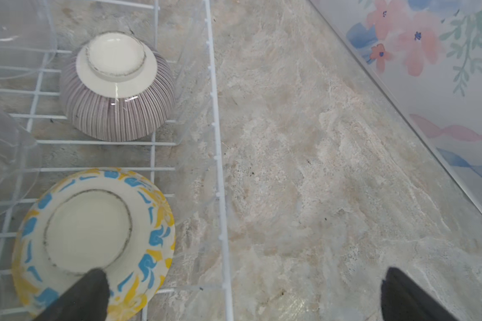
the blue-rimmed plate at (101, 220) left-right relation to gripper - left
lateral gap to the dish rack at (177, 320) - left: 0.058 meters
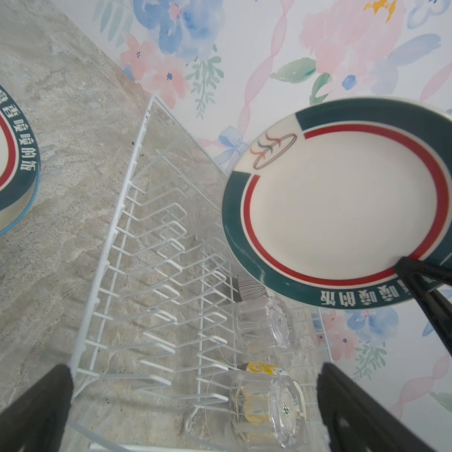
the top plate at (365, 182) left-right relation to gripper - right
